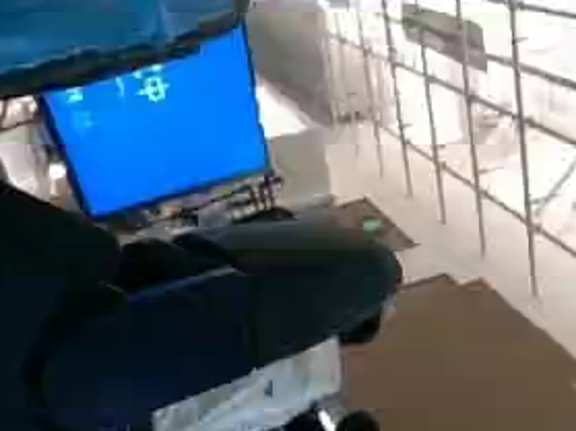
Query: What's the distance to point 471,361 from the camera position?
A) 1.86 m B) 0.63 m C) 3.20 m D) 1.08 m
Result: C
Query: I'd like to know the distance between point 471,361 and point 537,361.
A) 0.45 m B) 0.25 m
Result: B
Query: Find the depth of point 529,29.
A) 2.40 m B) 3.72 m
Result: B
